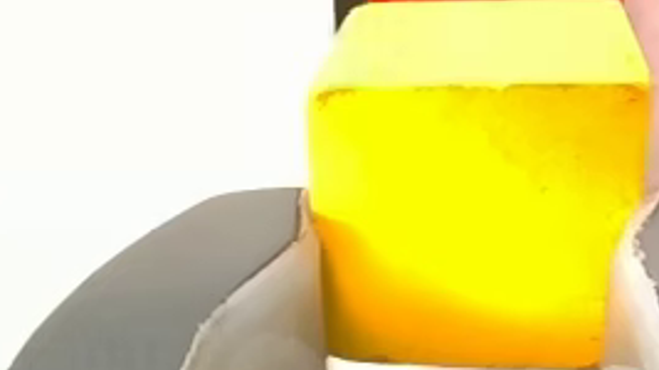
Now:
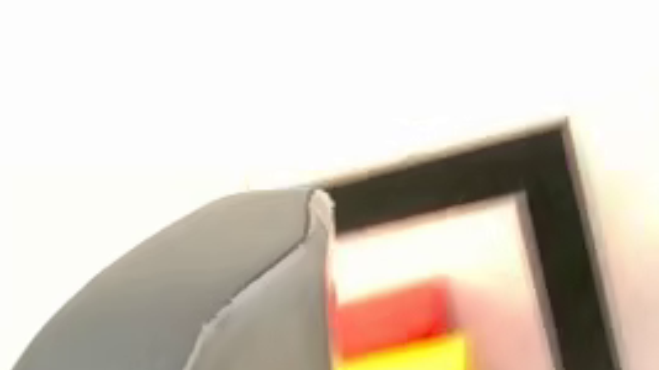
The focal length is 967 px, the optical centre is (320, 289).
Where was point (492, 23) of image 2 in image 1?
out of view
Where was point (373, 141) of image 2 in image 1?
out of view
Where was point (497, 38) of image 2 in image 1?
out of view
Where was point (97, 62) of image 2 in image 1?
out of view
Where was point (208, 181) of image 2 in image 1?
out of view
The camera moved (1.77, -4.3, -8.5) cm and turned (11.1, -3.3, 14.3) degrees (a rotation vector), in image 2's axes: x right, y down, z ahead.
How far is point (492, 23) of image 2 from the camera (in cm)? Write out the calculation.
In image 1: out of view, so can't triangulate
Depth ≈ 24.8 cm
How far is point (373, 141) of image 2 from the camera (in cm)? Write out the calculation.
In image 1: out of view, so can't triangulate
Depth ≈ 26.3 cm
